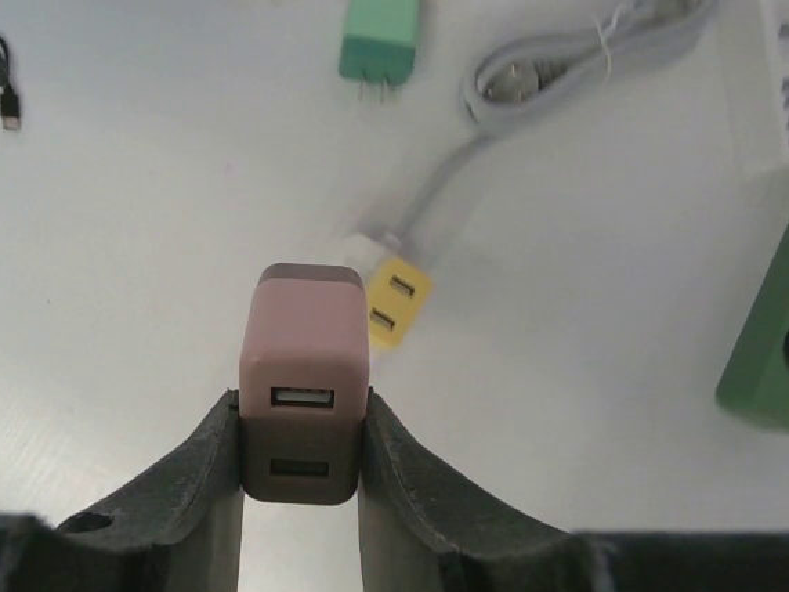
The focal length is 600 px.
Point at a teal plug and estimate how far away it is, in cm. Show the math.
Location: (379, 47)
Edges: (345, 36), (416, 45)
Apparent size = sqrt((416 - 345)^2 + (45 - 36)^2) = 72 px
Physical size ≈ 4.0 cm
Depth = focal length * physical size / apparent size = 600 * 4.0 / 72 = 33.3 cm
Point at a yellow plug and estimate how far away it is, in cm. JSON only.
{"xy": [400, 284], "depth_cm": 27.9}
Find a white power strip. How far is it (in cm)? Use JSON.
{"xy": [781, 35], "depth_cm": 34.1}
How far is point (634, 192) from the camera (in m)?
0.362
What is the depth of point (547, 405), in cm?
35.7
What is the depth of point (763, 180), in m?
0.366
